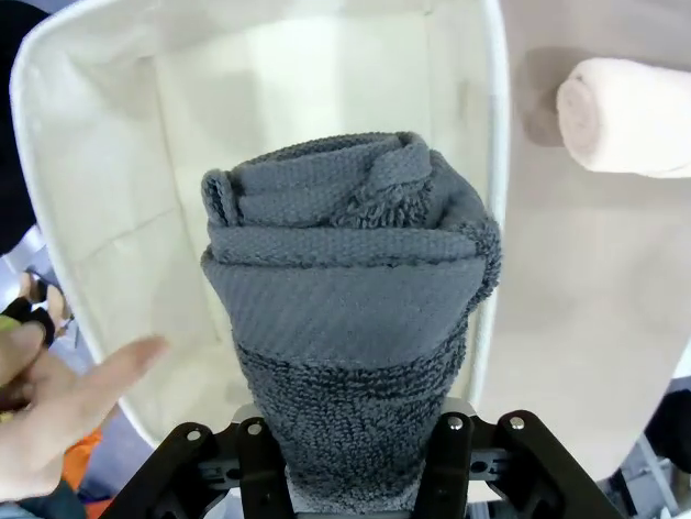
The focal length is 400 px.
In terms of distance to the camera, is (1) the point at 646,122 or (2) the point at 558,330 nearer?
(1) the point at 646,122

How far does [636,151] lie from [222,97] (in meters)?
0.276

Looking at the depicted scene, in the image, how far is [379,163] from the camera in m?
0.078

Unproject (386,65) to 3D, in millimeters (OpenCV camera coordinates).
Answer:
(27, -128, 242)

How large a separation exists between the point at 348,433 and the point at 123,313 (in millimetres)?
193

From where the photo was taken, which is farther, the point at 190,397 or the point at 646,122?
the point at 190,397

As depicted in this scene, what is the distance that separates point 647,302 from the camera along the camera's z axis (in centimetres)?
31.3

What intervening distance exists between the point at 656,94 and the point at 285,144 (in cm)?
25.1

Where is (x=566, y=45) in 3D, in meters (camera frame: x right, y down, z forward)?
(0.157, -0.153, 0.225)

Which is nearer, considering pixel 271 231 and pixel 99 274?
pixel 271 231

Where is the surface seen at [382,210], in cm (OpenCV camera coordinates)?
(0.7, -1.0, 7.9)

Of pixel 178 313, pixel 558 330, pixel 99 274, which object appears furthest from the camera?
pixel 558 330

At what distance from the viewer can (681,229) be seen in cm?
27.6

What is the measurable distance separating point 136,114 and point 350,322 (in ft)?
0.772

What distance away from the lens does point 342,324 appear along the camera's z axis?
0.082 m

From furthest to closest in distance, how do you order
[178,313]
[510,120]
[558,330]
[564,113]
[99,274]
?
[558,330], [178,313], [510,120], [564,113], [99,274]

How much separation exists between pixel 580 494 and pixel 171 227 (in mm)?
293

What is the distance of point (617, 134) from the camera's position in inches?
7.46

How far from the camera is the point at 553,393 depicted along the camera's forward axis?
0.369m

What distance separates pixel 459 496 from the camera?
7.7 cm

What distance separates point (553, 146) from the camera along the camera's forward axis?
26.1cm

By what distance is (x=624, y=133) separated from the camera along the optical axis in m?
0.188

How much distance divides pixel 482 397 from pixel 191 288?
11.73 inches
